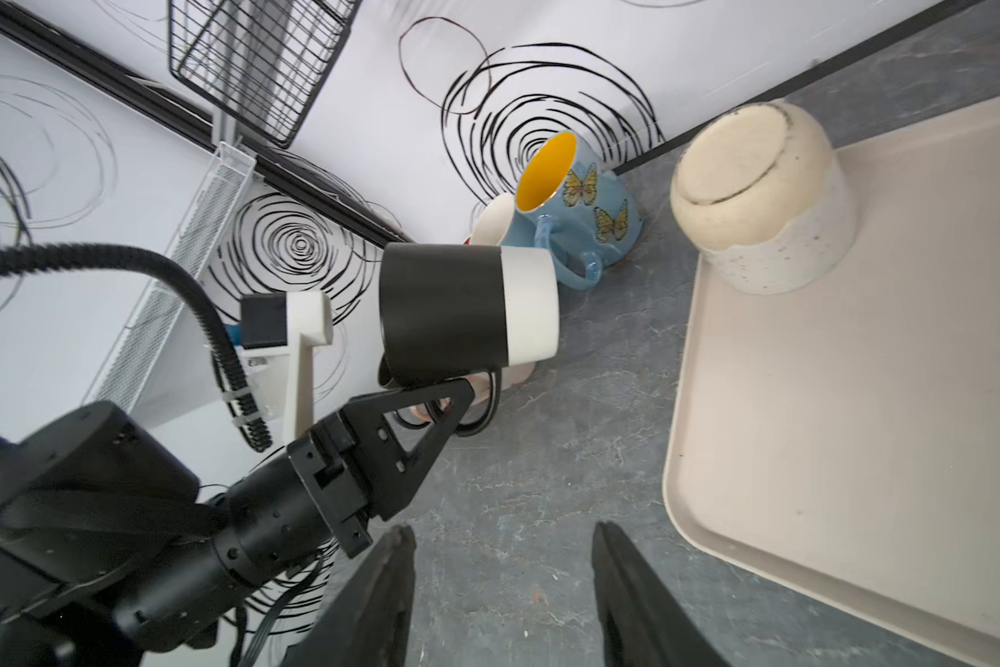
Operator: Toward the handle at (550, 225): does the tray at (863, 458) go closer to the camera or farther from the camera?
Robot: farther
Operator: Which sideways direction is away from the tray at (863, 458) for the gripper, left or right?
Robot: left
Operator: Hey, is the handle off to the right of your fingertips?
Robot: yes
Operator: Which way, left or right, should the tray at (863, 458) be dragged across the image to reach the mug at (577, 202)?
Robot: left
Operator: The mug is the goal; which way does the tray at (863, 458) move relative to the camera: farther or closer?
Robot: farther
